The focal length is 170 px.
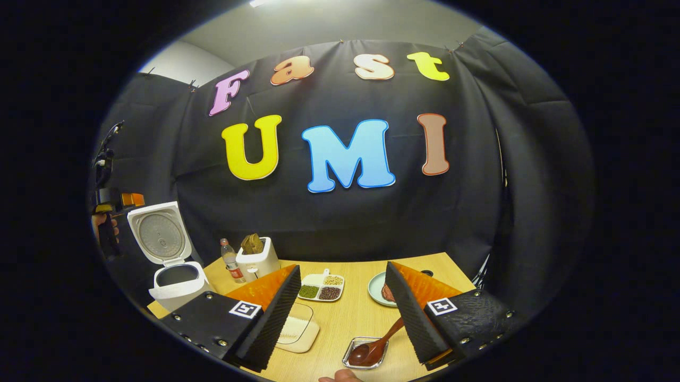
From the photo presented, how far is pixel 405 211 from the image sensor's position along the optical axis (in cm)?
68.1

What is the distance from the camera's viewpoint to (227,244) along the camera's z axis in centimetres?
52.4

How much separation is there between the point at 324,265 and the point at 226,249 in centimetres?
42.6

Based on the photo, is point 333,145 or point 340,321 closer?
point 340,321

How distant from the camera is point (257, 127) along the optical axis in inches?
26.44

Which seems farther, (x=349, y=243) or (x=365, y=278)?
(x=349, y=243)

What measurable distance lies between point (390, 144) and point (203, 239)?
1186 millimetres

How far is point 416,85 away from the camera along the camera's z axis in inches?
23.14

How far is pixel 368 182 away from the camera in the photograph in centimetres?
67.1

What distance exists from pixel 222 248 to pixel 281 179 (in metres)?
0.422

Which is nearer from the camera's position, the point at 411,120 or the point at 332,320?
the point at 332,320

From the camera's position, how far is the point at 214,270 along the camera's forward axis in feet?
1.989

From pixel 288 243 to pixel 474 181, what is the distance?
0.938 meters

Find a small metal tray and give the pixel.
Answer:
(354,345)

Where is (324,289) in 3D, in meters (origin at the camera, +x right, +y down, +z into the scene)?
(-0.055, 0.376, 0.508)

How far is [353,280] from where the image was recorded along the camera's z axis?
561 millimetres

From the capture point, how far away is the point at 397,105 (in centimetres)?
61.3

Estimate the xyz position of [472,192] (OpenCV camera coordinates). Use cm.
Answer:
(61.6, -1.0, 62.0)
